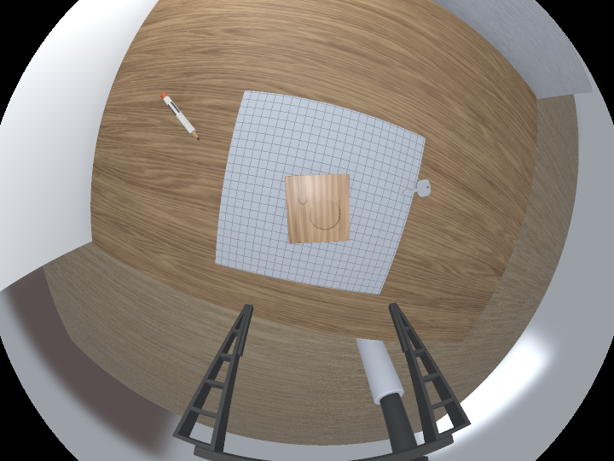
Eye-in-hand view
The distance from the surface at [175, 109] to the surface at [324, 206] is 26.9 cm.
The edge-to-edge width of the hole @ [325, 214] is 4.2 cm.
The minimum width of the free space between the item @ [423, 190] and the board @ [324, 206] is 8.4 cm.
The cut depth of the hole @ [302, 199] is 0.6 cm.
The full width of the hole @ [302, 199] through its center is 1.2 cm.
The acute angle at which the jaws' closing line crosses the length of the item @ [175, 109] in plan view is 50°.
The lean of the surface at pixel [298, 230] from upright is 90°.
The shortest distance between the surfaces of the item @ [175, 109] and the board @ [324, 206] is 13.7 cm.
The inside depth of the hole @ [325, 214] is 0.5 cm.
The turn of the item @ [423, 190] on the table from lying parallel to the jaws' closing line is 15°.
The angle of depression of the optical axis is 75°.
